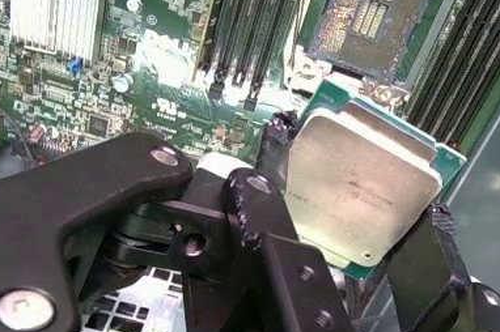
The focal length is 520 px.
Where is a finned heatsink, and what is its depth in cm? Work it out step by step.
Position in the image: (56, 11)
Edge pixels: (11, 1), (100, 19)
Size in pixels = √((100 - 11)² + (19 - 1)²) = 91 px
Real size ≈ 4.6 cm
Depth = focal length × real size / size in pixels = 520 × 4.6 / 91 = 26.3 cm
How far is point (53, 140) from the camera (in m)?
0.320
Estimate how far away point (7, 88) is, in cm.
30.1
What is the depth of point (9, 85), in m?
0.300
